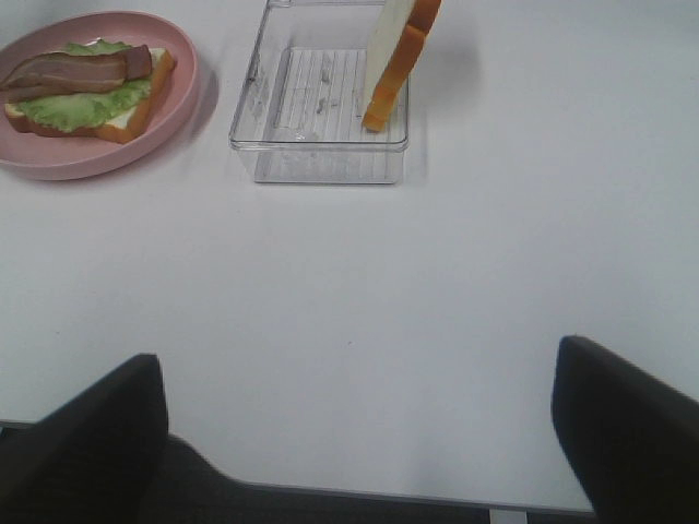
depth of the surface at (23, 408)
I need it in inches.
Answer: 13.3
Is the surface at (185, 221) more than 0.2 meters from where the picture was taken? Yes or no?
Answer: Yes.
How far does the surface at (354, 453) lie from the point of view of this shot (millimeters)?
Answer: 309
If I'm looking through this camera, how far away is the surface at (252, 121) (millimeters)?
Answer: 444
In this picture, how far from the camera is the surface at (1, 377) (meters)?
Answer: 0.350
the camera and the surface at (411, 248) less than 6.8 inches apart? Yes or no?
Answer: No.
